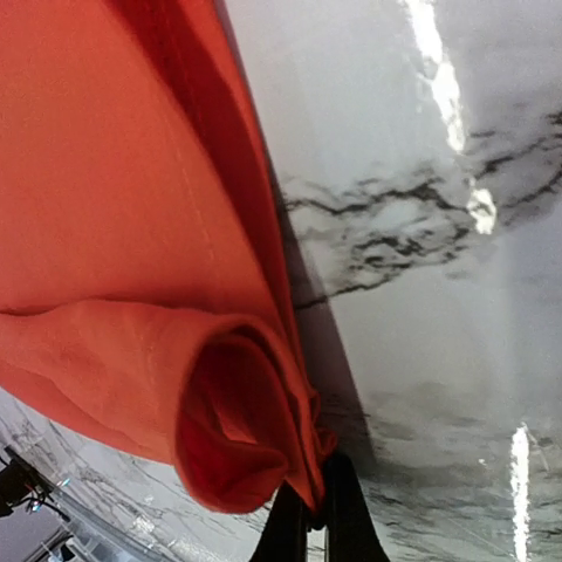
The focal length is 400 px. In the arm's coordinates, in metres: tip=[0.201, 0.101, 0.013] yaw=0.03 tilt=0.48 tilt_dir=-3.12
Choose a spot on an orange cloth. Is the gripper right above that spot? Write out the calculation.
Orange cloth: at (112, 281)
Going straight down, the gripper lands at: (315, 469)
Offset right in the picture ≈ -0.062 m
Offset up in the picture ≈ 0.043 m
Picture right, in the arm's axes = (cos(yaw), sin(yaw)) = (cos(0.03), sin(0.03)) = (1.000, 0.030)
Picture up, in the arm's axes = (-sin(yaw), cos(yaw)) = (-0.030, 1.000)
Move = offset right × picture right + offset up × picture up = -0.062 × (1.000, 0.030) + 0.043 × (-0.030, 1.000) = (-0.063, 0.041) m
Target = tip + move = (0.201, 0.101) + (-0.063, 0.041) = (0.138, 0.142) m
Length of the move = √((-0.063)² + 0.041²) = 0.075 m
Lined up (within 0.02 m)? 0.075 ≥ 0.02, so no
